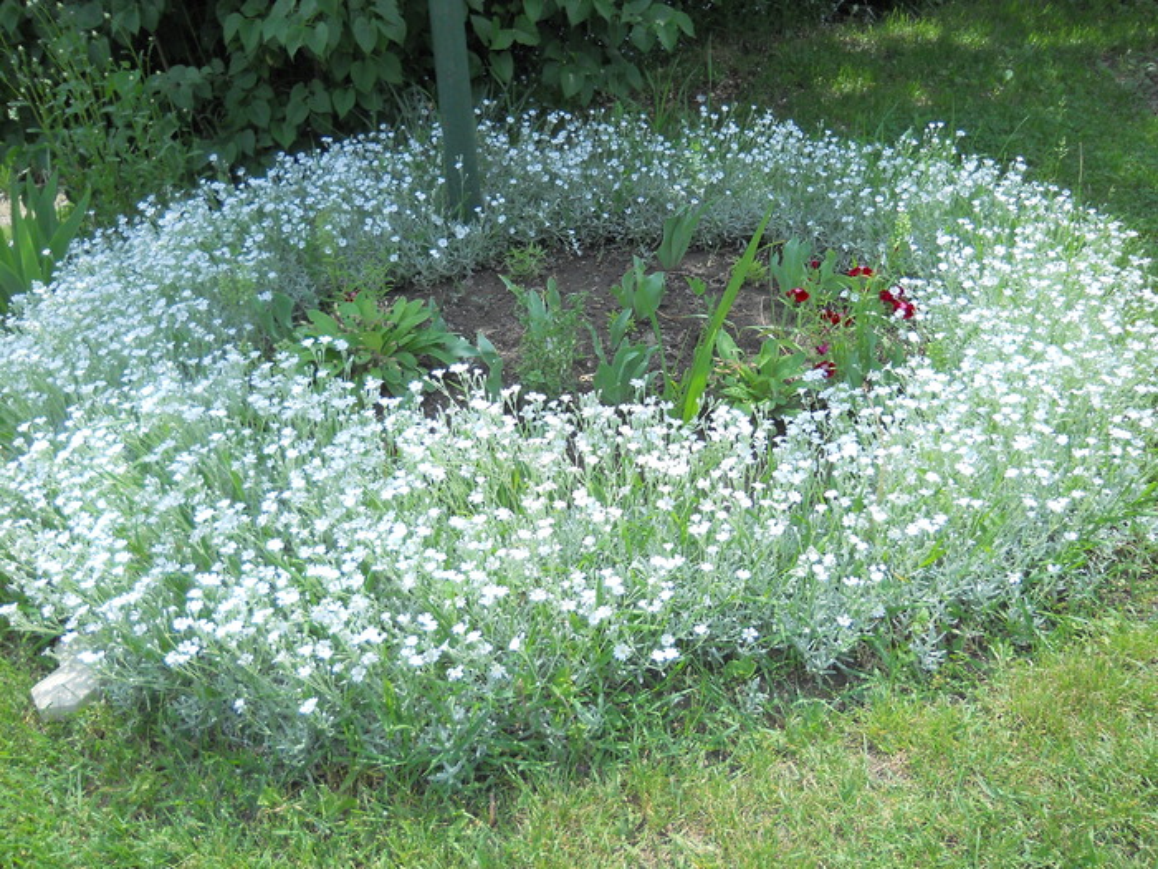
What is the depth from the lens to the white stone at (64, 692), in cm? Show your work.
Opposite edges: (37, 712), (93, 667)
Physical span across the view: about 19.5 cm
Span in the image = sqrt((93 - 37)^2 + (712 - 667)^2) = 72 px
Focal length: about 1040 px
Depth = focal length * physical span / span in the image = 1040 * 19.5 / 72 = 281.7 cm
